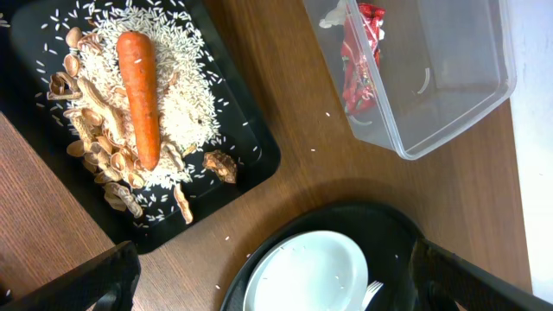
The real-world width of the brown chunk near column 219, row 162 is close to 24 mm.
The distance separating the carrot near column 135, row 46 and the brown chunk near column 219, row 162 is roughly 137 mm.
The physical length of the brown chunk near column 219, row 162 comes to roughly 42 mm.
